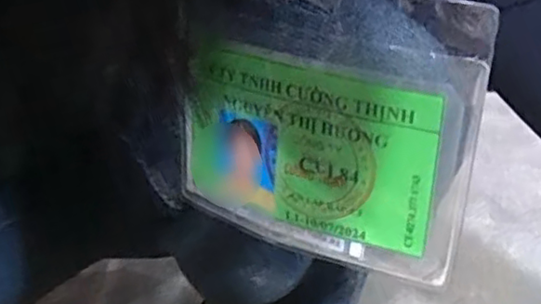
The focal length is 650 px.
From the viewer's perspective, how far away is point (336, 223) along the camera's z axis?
0.648 ft

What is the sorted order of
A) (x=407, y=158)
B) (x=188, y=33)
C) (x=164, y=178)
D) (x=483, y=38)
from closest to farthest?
1. (x=483, y=38)
2. (x=407, y=158)
3. (x=188, y=33)
4. (x=164, y=178)

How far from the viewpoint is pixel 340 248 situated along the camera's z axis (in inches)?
7.93

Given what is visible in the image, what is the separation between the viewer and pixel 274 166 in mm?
201

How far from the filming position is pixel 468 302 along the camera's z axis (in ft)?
2.123

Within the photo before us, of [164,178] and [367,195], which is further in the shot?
[164,178]

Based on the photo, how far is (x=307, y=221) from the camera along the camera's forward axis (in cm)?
20.2

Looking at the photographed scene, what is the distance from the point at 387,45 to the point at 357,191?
1.75 inches

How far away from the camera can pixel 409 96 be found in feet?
0.565

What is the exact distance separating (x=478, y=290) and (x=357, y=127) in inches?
21.04

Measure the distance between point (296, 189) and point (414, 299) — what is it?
0.493 m

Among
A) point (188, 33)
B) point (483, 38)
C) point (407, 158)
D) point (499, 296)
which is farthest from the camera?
point (499, 296)

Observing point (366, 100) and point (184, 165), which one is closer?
point (366, 100)

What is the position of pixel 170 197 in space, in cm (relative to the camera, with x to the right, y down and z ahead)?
(-3.6, 1.7, 23.8)

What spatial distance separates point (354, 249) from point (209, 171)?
0.182ft

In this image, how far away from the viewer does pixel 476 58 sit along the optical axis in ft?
0.529

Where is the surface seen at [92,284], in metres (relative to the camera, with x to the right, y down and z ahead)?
(-0.186, 0.138, 0.693)

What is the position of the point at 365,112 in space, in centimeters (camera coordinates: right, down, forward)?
(2.7, -1.1, 18.0)

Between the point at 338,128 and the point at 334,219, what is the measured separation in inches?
1.17

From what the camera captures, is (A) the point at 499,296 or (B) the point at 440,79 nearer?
(B) the point at 440,79

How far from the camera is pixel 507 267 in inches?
26.91

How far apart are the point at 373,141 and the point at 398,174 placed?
12 mm

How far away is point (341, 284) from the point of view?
285 millimetres
